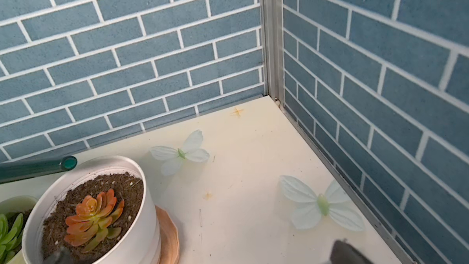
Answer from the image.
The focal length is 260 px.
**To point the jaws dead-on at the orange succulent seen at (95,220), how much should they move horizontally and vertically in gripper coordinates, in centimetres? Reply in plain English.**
Aligning the claw with the orange succulent seen at (95,220) in the gripper frame takes 10.9 cm to the left and 13.9 cm down.

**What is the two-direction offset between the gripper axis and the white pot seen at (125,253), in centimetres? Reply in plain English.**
To line the gripper up with the white pot seen at (125,253) in its own frame, it should move 6.7 cm to the left and 13.8 cm down.

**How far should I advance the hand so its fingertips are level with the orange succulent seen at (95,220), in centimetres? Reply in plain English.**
The along-axis distance from the fingertips to the orange succulent seen at (95,220) works out to 13.7 cm.

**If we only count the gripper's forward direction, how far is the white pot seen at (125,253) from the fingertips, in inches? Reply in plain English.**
Measured along the approach axis, the fingertips are short of the white pot seen at (125,253) by 4.0 in.

